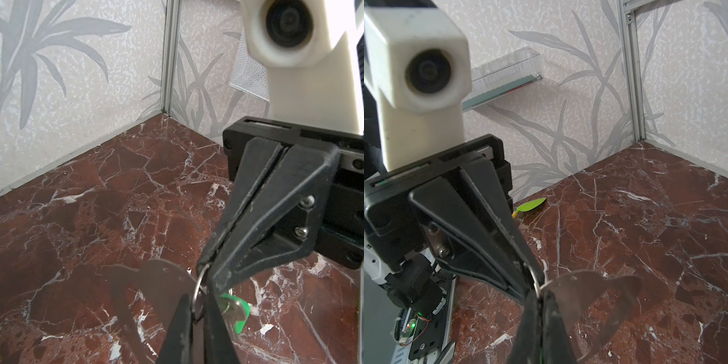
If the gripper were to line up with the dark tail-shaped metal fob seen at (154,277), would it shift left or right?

left

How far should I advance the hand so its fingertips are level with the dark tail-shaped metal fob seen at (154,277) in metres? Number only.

0.212

